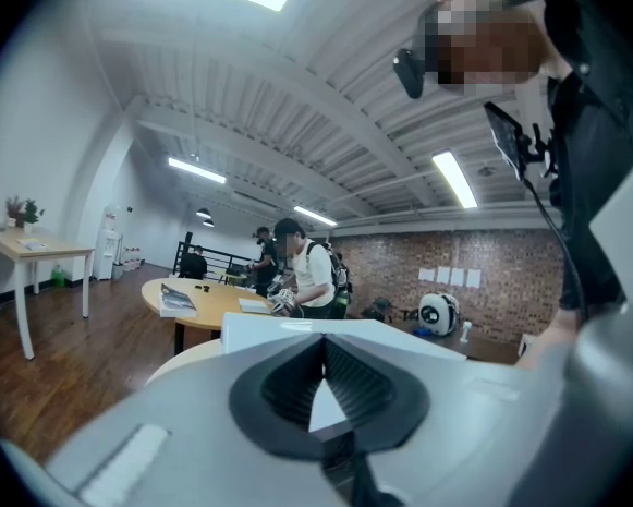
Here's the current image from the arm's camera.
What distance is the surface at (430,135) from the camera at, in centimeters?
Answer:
146.1
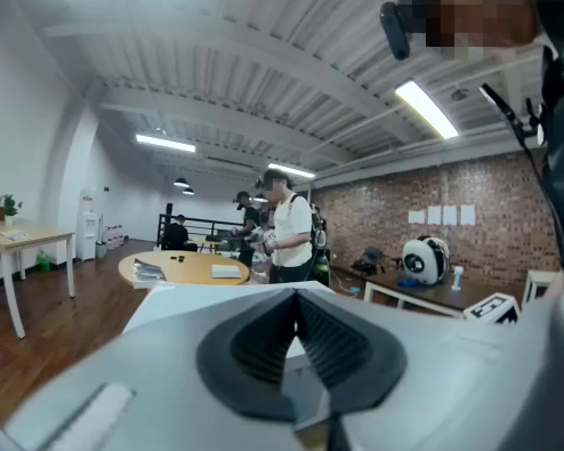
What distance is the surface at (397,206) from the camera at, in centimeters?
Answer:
278.4
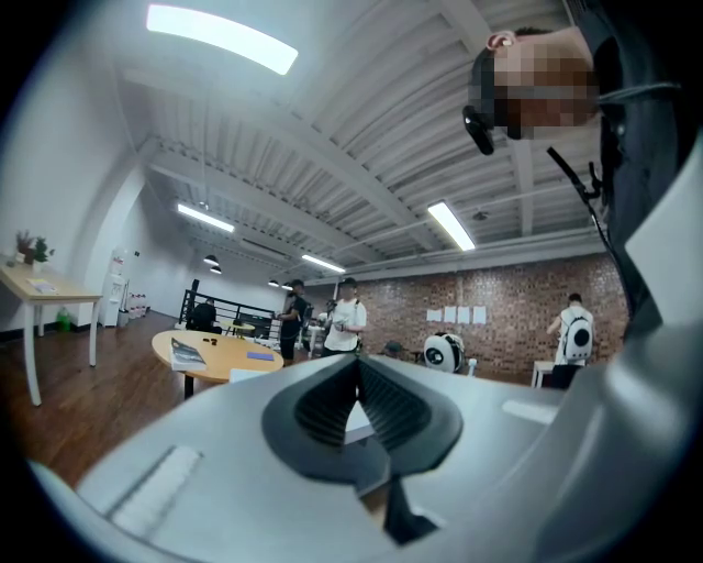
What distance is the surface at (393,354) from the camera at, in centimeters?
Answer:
331.1
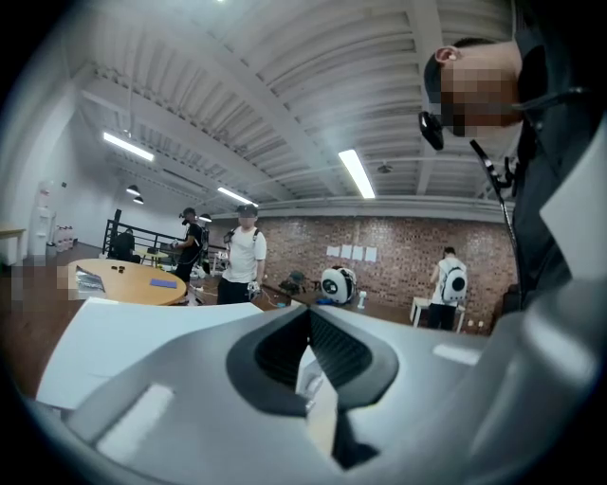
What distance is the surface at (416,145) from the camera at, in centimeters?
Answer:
149.0
